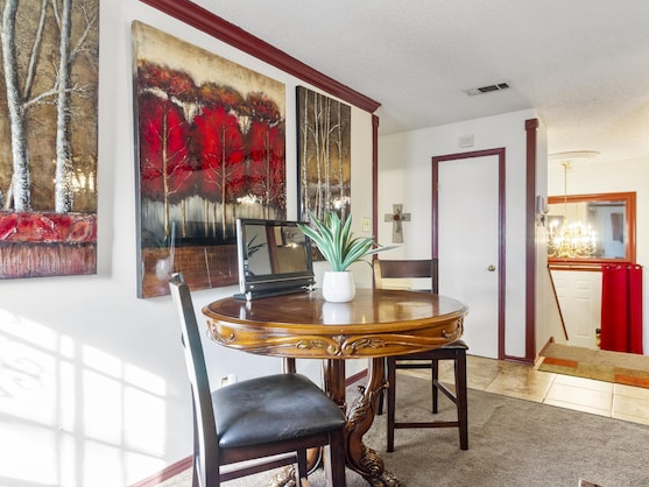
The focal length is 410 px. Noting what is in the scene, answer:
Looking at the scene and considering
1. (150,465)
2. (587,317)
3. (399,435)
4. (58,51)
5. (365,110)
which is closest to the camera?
(58,51)

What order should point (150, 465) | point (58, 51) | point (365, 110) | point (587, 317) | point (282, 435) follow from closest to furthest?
point (282, 435) → point (58, 51) → point (150, 465) → point (365, 110) → point (587, 317)

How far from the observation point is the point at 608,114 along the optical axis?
3972mm

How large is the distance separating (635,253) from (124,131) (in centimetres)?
693

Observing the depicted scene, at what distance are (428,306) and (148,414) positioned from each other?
1393 millimetres

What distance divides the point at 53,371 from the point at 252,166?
4.89ft

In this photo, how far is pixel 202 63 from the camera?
2186mm

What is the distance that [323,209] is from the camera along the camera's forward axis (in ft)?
10.3

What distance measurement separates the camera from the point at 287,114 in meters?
2.84

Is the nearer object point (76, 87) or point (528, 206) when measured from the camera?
point (76, 87)

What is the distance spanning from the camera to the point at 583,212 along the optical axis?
662 cm

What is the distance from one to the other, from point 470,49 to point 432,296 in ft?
5.58

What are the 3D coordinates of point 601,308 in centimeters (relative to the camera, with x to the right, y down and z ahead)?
(407, 95, 610)

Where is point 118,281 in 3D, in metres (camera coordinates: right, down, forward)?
(-0.93, 0.17, 1.82)

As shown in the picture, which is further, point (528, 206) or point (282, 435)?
point (528, 206)

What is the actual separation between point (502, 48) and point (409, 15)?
2.55 feet

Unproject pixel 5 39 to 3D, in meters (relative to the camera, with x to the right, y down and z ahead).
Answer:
(-1.17, -0.75, 1.46)

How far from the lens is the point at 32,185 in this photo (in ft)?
5.01

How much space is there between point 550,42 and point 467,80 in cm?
69

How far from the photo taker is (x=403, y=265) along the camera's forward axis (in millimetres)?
2774

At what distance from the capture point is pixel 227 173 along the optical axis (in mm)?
2342

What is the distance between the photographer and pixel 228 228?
2.35m

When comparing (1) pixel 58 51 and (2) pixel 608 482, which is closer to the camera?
(1) pixel 58 51
